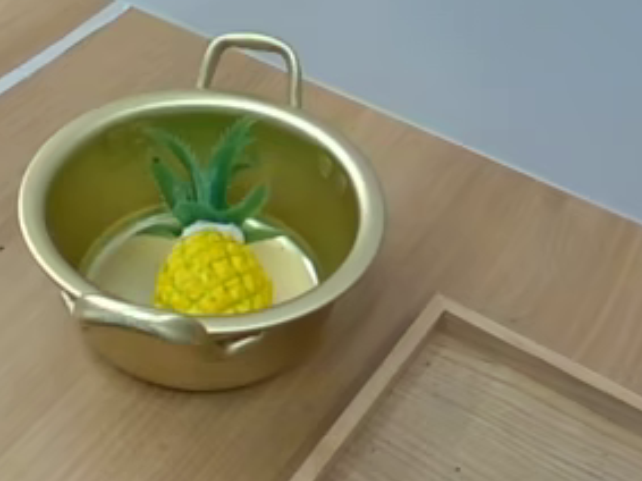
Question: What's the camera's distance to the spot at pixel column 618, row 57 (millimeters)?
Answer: Around 486 mm.

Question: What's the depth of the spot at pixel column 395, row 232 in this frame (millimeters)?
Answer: Around 505 mm.

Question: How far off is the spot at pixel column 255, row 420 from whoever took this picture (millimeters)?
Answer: Around 401 mm.

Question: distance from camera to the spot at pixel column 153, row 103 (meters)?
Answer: Around 0.454 m.

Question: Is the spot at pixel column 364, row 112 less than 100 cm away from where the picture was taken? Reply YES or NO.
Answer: YES.

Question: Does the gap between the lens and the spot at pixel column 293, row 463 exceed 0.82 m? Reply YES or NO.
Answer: NO.

